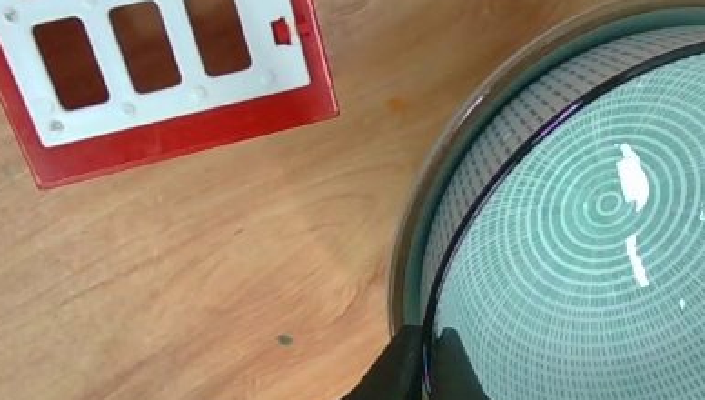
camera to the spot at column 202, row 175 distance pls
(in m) 0.205 m.
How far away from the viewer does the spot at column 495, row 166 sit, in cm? 13.6 cm.
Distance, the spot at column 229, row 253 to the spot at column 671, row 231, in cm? 11.4 cm.
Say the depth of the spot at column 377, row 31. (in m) 0.198 m.
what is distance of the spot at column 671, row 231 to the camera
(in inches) 7.3 in.
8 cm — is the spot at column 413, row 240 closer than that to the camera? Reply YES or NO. NO.
